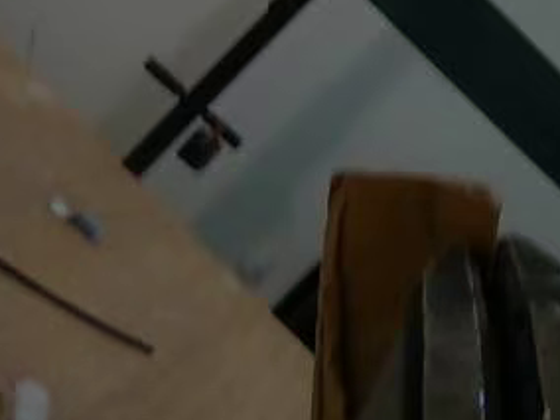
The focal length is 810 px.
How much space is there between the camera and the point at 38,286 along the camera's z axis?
1.414 feet

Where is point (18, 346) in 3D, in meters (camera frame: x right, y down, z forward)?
(-0.110, 0.058, 0.377)

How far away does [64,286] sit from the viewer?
45.0cm

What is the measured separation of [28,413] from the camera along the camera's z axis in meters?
0.341

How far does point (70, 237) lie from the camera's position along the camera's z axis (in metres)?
0.502

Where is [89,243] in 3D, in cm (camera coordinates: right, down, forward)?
(-11.2, 2.0, 51.8)

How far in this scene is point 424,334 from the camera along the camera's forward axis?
0.080 metres

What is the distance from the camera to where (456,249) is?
109 millimetres

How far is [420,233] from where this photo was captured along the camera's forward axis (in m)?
0.120

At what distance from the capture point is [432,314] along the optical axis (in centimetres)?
8.4

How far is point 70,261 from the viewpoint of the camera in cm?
47.9
